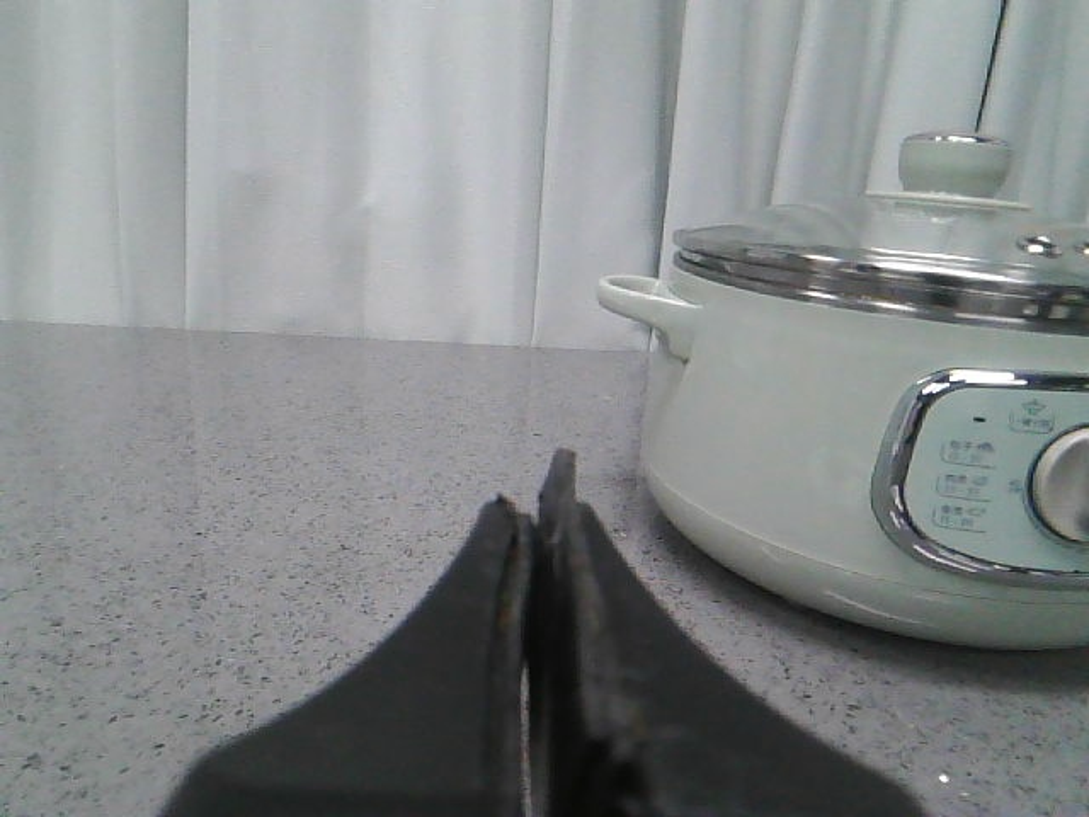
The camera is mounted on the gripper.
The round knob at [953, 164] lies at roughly 0.361 m from the camera.
